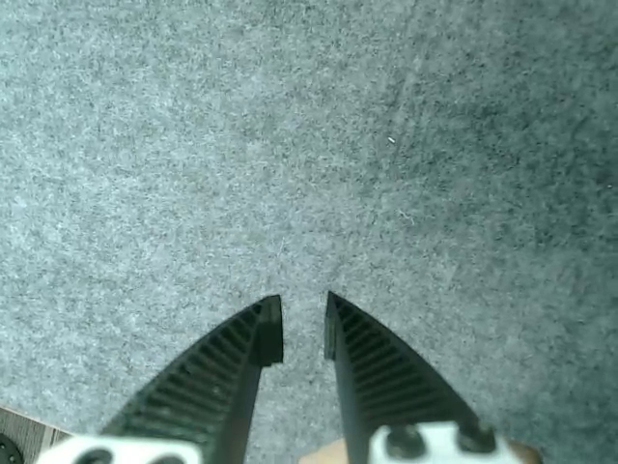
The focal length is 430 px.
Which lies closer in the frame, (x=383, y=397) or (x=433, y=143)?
(x=383, y=397)

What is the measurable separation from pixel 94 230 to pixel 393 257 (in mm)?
159

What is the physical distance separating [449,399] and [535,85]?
16.4cm

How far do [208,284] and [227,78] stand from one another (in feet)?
0.34

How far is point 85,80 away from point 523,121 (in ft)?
0.70

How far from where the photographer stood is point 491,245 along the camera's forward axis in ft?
0.69

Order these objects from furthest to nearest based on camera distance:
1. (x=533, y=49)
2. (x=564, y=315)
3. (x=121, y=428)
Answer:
(x=564, y=315), (x=533, y=49), (x=121, y=428)

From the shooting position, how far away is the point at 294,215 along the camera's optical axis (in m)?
0.22

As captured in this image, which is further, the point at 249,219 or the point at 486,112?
the point at 249,219

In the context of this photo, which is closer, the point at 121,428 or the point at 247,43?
the point at 121,428

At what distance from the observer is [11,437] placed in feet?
3.50

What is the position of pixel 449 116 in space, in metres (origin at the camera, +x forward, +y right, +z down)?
(0.203, 0.066, -0.054)

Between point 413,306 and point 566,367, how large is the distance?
80 millimetres

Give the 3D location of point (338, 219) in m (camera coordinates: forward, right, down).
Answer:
(0.218, 0.016, -0.007)

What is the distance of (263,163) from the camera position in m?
0.22

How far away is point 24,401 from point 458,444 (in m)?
0.27

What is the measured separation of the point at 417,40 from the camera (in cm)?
19.8

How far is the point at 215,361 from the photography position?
102 mm

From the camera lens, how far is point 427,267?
0.22 m

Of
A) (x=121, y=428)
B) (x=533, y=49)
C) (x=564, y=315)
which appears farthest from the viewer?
(x=564, y=315)

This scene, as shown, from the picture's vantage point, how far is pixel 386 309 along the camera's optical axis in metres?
0.22

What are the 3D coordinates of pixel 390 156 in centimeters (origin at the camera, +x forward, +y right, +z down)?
(20.9, 4.0, -3.7)

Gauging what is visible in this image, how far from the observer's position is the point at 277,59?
0.677 ft
